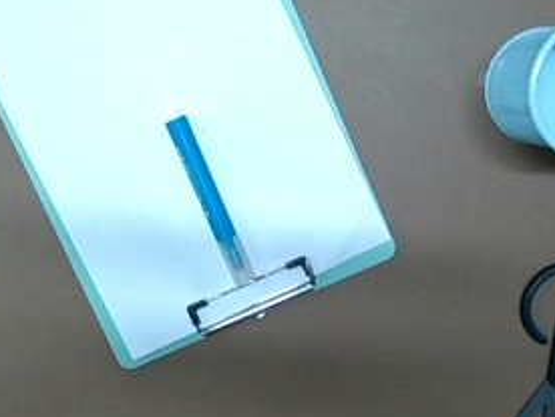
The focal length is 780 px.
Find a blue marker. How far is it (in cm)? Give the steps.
Position in the image: (181, 133)
Edge pixels: (176, 120), (246, 283)
Span in pixels = sqrt((246 - 176)^2 + (283 - 120)^2) = 177 px
True span: about 12.8 cm
Depth = focal length * true span / span in pixels = 780 * 12.8 / 177 = 56.4 cm
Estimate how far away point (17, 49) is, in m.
0.553
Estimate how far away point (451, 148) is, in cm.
55.6
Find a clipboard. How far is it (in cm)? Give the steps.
Position in the image: (145, 13)
Edge pixels: (31, 177), (311, 50)
Span in pixels = sqrt((311 - 31)^2 + (177 - 50)^2) = 307 px
True span: about 22.1 cm
Depth = focal length * true span / span in pixels = 780 * 22.1 / 307 = 56.1 cm
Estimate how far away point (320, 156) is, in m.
0.558
